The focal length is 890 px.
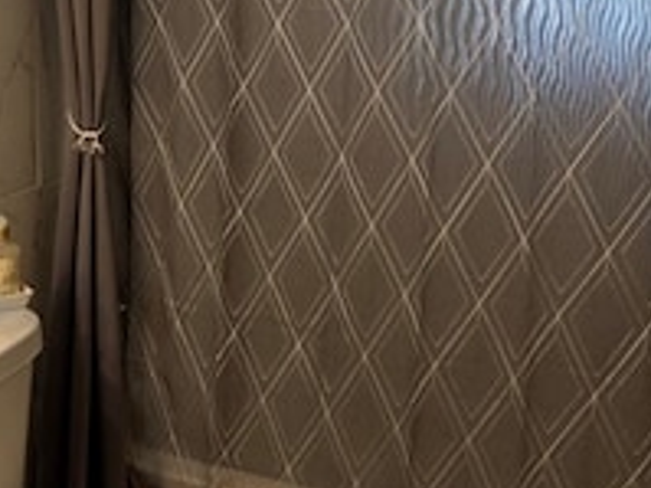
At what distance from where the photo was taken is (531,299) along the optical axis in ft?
5.56

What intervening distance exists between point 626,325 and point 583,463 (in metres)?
0.27

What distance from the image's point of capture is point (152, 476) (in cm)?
197

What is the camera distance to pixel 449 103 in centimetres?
164

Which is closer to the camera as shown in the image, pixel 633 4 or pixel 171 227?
pixel 633 4

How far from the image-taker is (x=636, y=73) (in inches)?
61.9

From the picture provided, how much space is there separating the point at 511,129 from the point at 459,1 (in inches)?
9.6

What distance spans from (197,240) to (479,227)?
1.81ft

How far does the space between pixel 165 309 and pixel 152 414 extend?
239 mm

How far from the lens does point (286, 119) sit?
67.9 inches

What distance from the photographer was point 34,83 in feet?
5.86

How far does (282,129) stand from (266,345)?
445 mm

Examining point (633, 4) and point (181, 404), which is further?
point (181, 404)

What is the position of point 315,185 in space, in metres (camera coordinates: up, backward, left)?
(0.12, -1.74, 0.03)

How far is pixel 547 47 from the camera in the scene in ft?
5.22

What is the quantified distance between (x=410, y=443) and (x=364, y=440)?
9 centimetres

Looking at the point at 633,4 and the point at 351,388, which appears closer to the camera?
the point at 633,4

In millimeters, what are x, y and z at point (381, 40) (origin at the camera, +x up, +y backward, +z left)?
(378, -1649, -97)

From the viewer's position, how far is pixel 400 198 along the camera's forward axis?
1708mm

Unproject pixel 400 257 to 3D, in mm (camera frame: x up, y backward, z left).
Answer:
(-17, -1736, -130)

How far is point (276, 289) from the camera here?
5.96ft
